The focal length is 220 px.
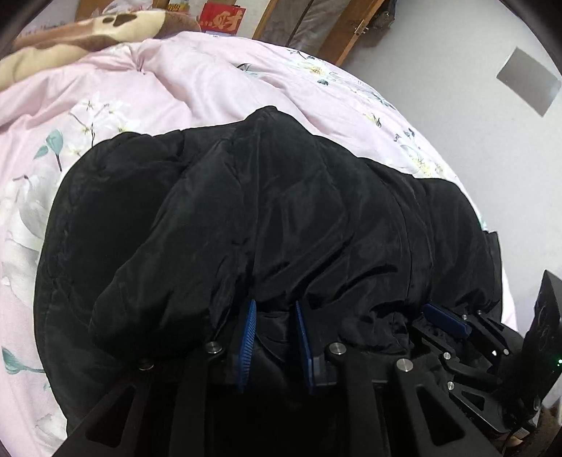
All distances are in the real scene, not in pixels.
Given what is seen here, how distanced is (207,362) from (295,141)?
12.6 centimetres

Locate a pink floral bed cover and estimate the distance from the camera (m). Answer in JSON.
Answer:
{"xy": [140, 88], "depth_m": 0.228}

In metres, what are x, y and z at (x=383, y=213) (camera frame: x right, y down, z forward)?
(0.067, -0.011, 0.136)

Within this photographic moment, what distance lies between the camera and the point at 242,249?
4.22 inches

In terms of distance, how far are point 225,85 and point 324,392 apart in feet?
1.142

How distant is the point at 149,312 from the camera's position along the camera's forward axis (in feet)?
0.227

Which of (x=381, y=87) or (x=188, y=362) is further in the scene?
(x=381, y=87)

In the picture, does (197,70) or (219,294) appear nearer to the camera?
(219,294)

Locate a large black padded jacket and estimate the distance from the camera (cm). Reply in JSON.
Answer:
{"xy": [278, 219], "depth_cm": 11.7}

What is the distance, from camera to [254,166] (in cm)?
12.3

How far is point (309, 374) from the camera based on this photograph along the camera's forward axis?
0.061m

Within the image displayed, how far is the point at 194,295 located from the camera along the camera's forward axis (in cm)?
8.2

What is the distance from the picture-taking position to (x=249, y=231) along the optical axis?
0.111 m

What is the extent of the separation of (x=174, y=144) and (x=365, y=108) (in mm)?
546

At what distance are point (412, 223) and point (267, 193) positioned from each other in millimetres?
111

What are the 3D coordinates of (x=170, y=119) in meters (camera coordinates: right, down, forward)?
(-0.127, -0.130, 0.216)

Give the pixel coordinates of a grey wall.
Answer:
(496, 138)

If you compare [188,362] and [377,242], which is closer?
[188,362]

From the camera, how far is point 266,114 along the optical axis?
139 mm

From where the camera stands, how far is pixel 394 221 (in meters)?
0.138
